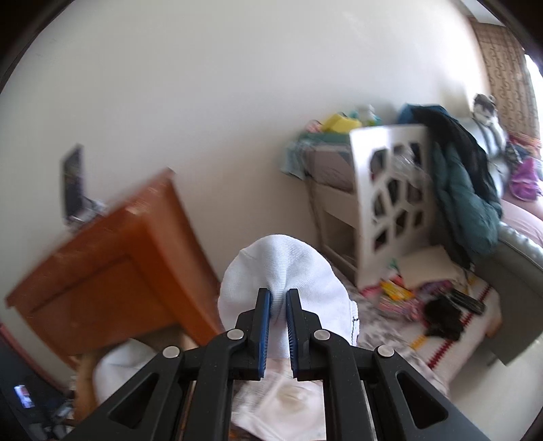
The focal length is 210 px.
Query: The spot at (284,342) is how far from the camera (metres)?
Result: 0.128
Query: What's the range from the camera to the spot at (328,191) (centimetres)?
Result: 63.4
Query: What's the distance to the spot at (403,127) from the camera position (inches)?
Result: 16.8
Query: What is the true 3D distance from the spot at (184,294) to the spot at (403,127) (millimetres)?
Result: 634
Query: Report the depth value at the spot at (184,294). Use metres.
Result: 0.295
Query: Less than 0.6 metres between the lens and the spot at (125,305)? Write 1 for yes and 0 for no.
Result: 1
